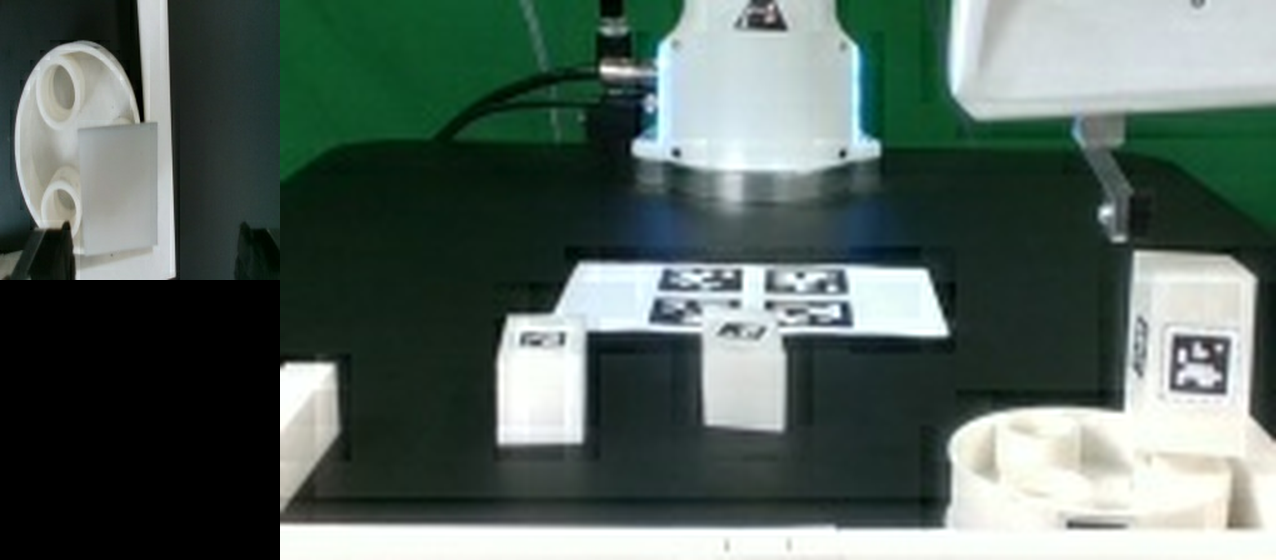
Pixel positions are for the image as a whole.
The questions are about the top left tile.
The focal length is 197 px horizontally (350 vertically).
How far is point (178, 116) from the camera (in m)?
0.191
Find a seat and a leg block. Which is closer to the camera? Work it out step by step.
Seat: at (56, 125), depth ≈ 15.5 cm
Leg block: at (119, 188), depth ≈ 9.1 cm
Depths: 9.1 < 15.5
Answer: leg block
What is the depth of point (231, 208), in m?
0.213
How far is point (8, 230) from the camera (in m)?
0.199
